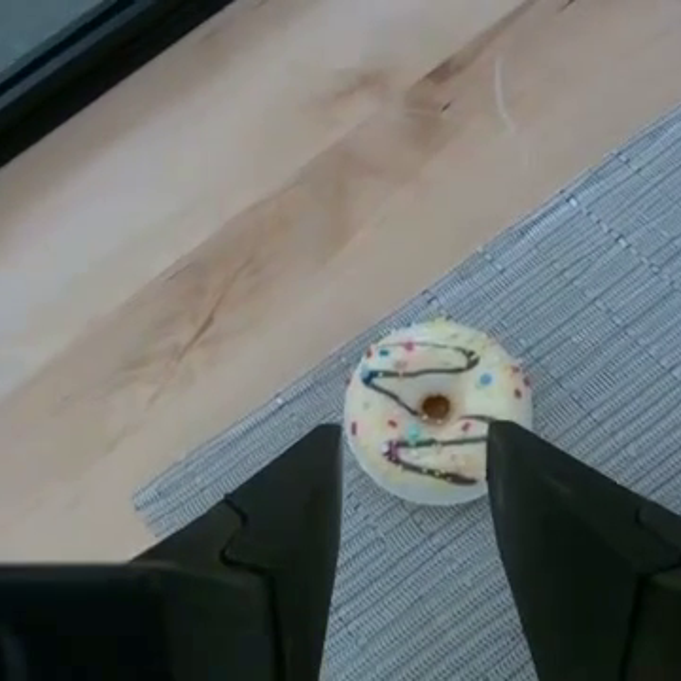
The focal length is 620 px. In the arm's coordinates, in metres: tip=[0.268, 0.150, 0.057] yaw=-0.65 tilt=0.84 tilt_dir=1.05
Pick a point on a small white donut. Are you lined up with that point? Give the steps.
Small white donut: at (437, 409)
Spot straight below the gripper: (434, 514)
Error right in the picture ≈ 0.003 m
Error up in the picture ≈ 0.025 m
Picture right, in the arm's axes = (cos(yaw), sin(yaw)) = (cos(-0.65), sin(-0.65)) = (0.796, -0.605)
Picture up, in the arm's axes = (-sin(yaw), cos(yaw)) = (0.605, 0.796)
Move = error right × picture right + error up × picture up = 0.003 × (0.796, -0.605) + 0.025 × (0.605, 0.796) = (0.018, 0.018) m
Goal = tip + move = (0.268, 0.150) + (0.018, 0.018) = (0.286, 0.168) m
Length of the move = √(0.018² + 0.018²) = 0.025 m
Lined up (within 0.02 m)? 0.025 ≥ 0.02, so no
